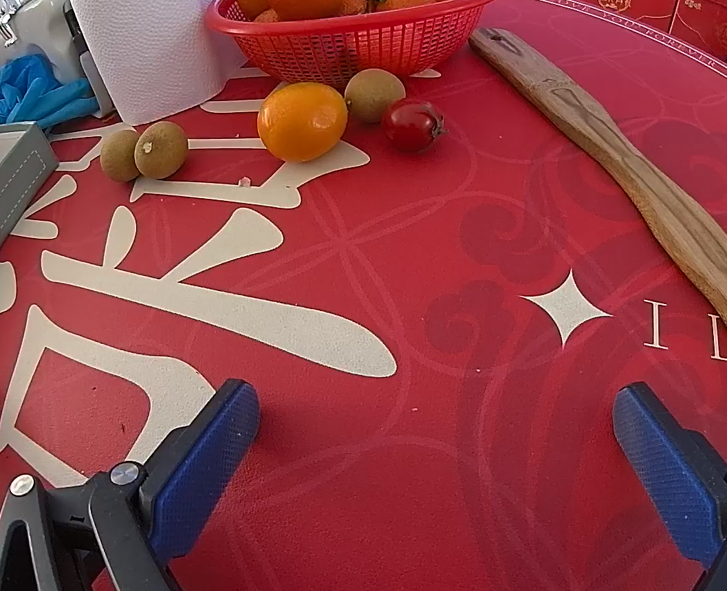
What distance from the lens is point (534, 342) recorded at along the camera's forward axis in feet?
0.39

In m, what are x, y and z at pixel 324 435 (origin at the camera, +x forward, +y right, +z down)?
(0.115, -0.012, 0.039)

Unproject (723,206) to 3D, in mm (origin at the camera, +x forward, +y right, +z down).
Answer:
(136, 159, -37)

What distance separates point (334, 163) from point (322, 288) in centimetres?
6.2

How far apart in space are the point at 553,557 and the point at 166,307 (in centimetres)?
14.7

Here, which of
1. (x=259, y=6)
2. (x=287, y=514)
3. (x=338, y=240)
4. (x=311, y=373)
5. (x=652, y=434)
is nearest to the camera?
(x=652, y=434)

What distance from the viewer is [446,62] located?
0.21 m

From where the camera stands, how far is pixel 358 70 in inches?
7.11

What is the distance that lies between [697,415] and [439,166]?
0.440 ft

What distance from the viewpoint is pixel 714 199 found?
0.14m

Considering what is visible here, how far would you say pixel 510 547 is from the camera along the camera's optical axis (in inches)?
3.58

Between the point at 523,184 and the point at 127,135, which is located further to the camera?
the point at 127,135

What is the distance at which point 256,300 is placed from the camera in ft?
0.47

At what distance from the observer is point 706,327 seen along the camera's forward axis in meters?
0.11

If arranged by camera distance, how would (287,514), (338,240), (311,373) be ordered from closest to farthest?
1. (287,514)
2. (311,373)
3. (338,240)

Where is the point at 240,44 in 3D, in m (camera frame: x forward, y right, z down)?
(0.187, -0.070, -0.127)

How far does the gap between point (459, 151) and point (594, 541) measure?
0.15 meters

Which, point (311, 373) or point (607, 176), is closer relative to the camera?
point (311, 373)

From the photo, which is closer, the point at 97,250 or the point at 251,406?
the point at 251,406

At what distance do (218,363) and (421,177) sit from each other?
0.10m

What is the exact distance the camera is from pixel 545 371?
4.52 inches

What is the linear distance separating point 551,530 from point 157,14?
273 millimetres

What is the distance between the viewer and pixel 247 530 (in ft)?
0.34
